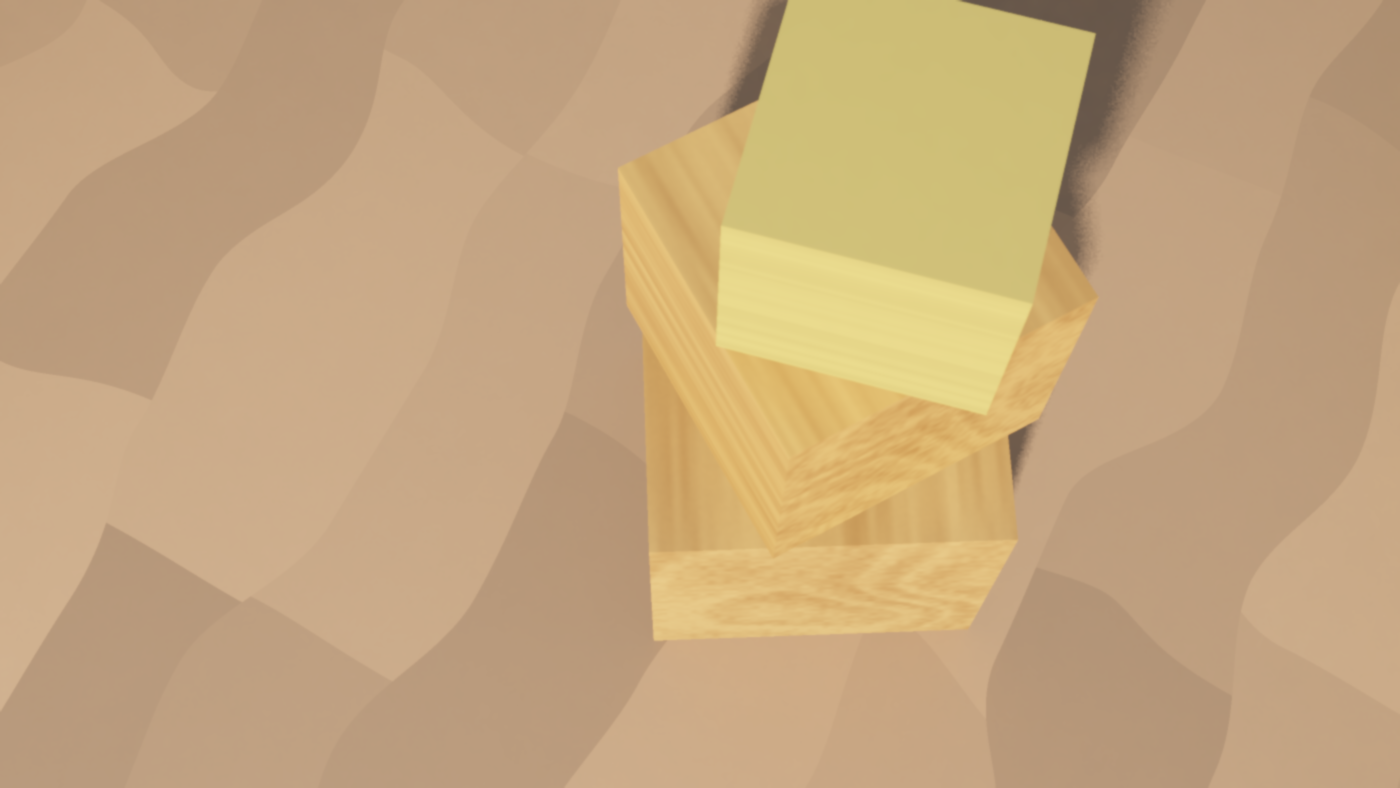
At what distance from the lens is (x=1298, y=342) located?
0.970 feet

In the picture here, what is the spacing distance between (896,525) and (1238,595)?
0.228 ft

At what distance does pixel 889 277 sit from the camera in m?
0.180

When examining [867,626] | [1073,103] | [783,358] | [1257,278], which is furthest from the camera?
[1257,278]

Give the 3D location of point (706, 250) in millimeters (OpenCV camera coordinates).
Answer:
(1, -15, 210)

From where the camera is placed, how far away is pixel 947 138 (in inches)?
7.18

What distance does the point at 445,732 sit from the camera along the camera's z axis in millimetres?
274

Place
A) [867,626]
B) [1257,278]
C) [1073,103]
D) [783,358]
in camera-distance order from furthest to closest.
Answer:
1. [1257,278]
2. [867,626]
3. [783,358]
4. [1073,103]

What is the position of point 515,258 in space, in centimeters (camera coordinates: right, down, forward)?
(-2.8, -2.1, 29.9)

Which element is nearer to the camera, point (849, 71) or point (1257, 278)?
point (849, 71)

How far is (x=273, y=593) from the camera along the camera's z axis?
28.1 cm

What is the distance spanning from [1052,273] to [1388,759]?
10.7 cm

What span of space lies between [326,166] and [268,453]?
1.85 inches

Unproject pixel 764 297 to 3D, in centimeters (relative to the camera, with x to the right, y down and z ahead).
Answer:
(0.6, -0.9, 19.1)

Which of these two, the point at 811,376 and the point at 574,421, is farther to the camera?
the point at 574,421

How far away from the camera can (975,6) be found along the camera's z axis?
0.615 ft

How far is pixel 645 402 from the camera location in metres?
0.244

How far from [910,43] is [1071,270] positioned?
3.6 centimetres

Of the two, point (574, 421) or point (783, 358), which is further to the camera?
point (574, 421)

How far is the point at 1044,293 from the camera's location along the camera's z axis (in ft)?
0.684

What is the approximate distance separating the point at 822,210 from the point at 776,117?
0.010 metres

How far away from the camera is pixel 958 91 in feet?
0.604
